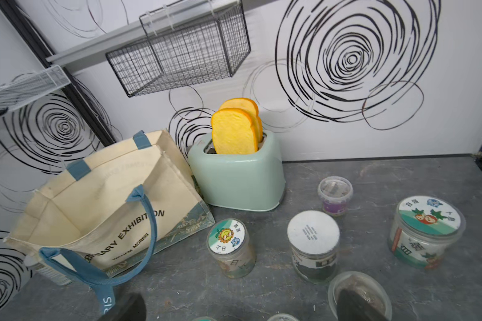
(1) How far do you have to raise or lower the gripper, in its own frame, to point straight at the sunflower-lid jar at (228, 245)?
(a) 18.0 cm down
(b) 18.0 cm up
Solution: a
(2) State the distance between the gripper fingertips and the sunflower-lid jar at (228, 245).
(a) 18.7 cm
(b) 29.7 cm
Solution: b
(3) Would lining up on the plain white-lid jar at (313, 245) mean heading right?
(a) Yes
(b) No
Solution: a
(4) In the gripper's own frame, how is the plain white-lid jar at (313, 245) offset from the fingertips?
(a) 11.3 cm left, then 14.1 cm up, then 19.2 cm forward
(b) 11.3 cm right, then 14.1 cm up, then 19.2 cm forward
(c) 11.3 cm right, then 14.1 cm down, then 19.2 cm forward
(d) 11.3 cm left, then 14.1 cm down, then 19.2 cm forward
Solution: c
